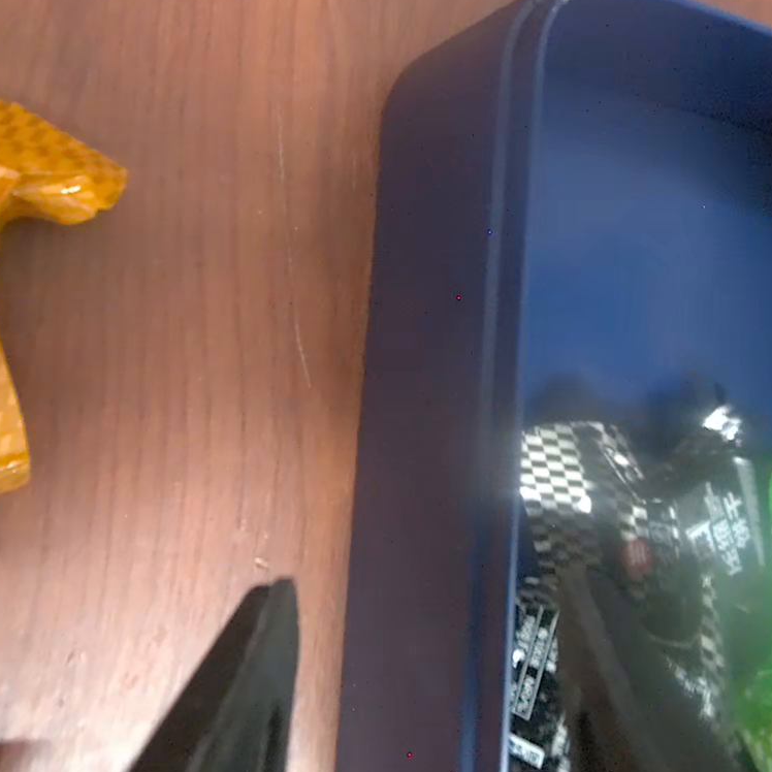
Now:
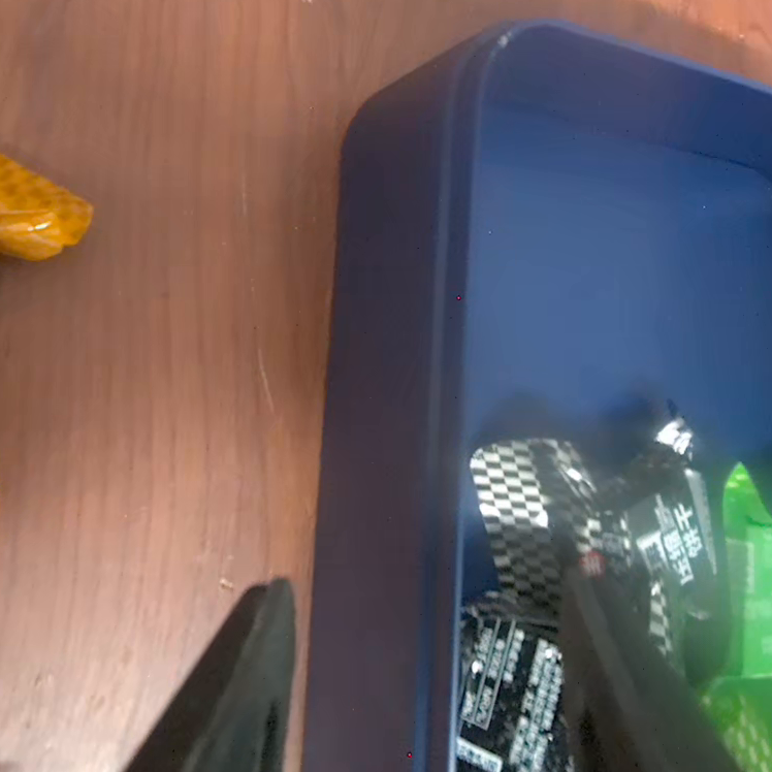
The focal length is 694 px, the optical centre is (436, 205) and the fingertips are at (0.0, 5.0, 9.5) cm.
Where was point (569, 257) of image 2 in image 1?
[618, 234]
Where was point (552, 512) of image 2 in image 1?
[596, 498]
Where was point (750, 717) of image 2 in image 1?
out of view
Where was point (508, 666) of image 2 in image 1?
[551, 655]
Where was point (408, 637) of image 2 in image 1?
[455, 620]
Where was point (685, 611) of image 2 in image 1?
[732, 604]
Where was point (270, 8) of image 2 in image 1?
out of view
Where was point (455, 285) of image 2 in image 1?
[514, 259]
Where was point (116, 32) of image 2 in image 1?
out of view
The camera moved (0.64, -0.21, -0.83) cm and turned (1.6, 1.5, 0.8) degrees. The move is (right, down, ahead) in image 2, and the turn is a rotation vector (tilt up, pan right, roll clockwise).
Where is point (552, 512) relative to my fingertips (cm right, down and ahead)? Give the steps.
In image 1: (596, 498)
Lens distortion: small
With the camera's turn undone = (596, 498) rotated by (-1.6, -1.5, -0.8) degrees = (583, 517)
Parallax in x = 583 - 552 = 31 px
Pixels from centre = 583 - 436 = 147 px
Depth = (focal length * move right - pixels from centre * move ahead) / parallax = (694 * 0.64 - 147 * (-0.83)) / 31 = (444.16 - (-122.01)) / 31 = 566.17 / 31 = 18.3 cm
Right of the camera ≈ 3.1 cm
Down from the camera ≈ 7.6 cm
From the fingertips = (right, down, depth) - fingertips = (3.1, 7.6, 18.3) - (0.0, 5.0, 9.5) = (3.1, 2.6, 8.8) cm
If I closed now, would that point be between the fingertips? no
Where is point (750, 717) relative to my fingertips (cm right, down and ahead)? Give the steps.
In image 1: out of view, so can't triangulate
Depth ≈ 20.2 cm
Right of the camera ≈ 9.2 cm
Down from the camera ≈ 14.0 cm
From the fingertips = (right, down, depth) - fingertips = (9.2, 14.0, 20.2) - (0.0, 5.0, 9.5) = (9.2, 9.0, 10.7) cm
If I closed now, would that point be between the fingertips? no
